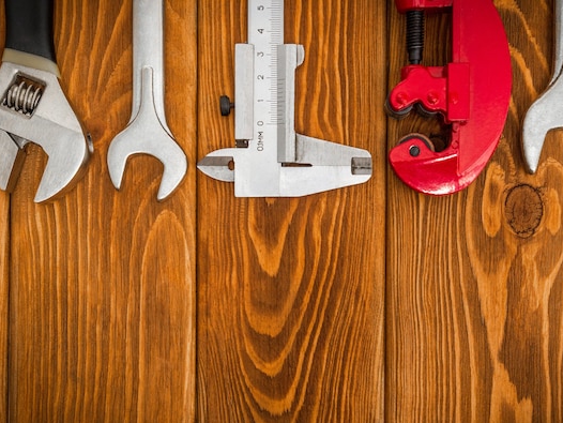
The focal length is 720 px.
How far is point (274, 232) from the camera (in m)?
0.322
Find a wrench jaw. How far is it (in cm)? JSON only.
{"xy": [33, 127], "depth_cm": 31.1}
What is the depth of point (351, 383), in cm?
32.2
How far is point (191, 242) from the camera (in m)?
0.322
